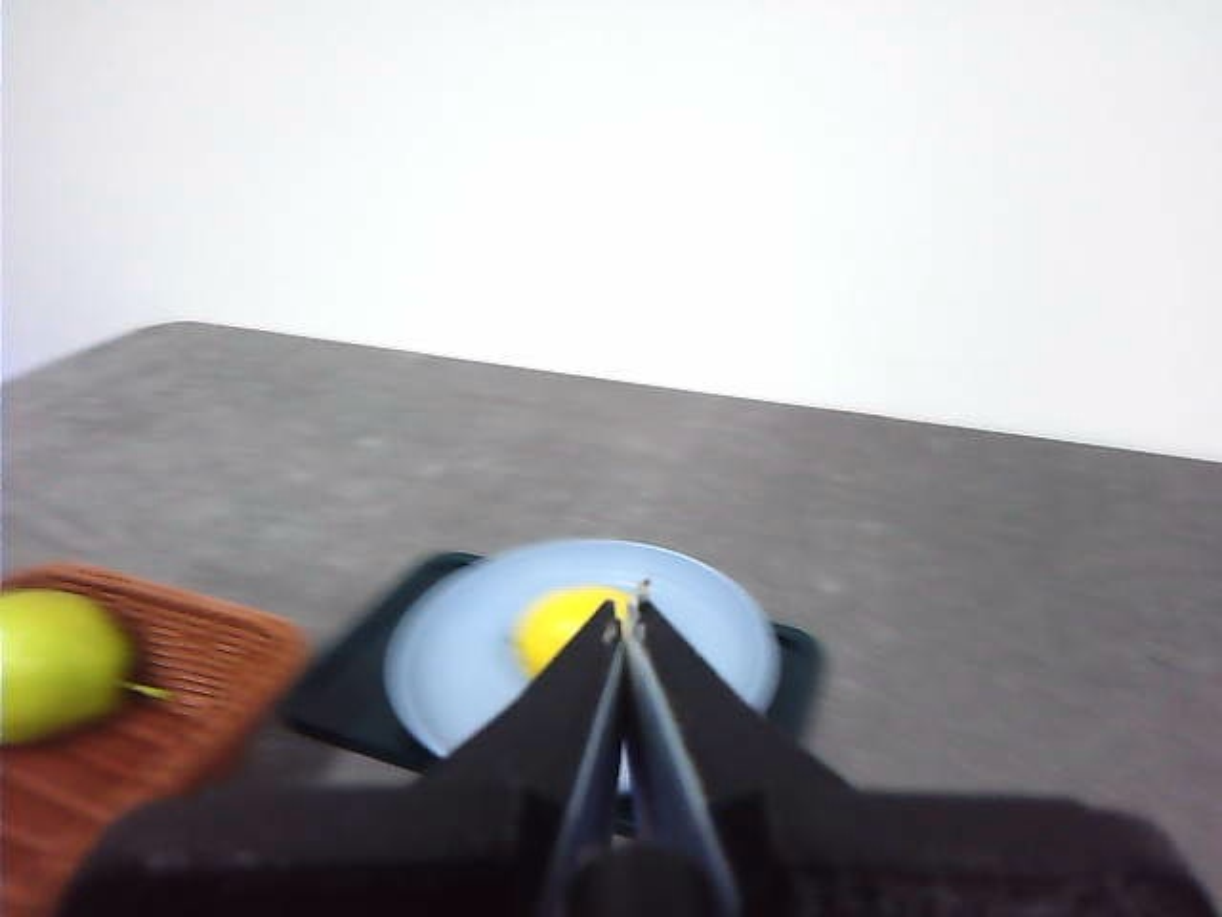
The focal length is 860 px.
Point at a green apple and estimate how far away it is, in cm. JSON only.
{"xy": [65, 654], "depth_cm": 40.6}
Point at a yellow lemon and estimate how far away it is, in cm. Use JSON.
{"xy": [554, 619], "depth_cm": 44.0}
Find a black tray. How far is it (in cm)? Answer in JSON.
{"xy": [337, 705], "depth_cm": 46.1}
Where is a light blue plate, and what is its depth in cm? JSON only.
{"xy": [451, 673], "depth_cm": 46.9}
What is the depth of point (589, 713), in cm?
9.3
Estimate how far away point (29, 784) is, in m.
0.404
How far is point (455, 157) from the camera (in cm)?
83.0
